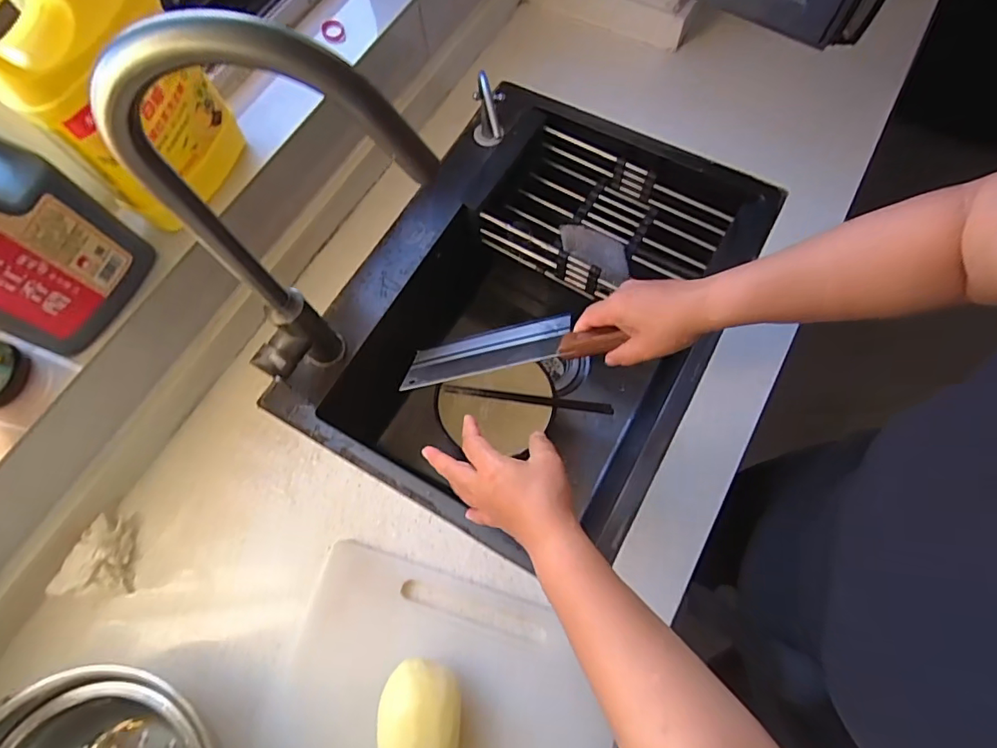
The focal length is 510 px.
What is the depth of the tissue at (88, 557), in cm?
54.7
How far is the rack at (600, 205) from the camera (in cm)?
74.8
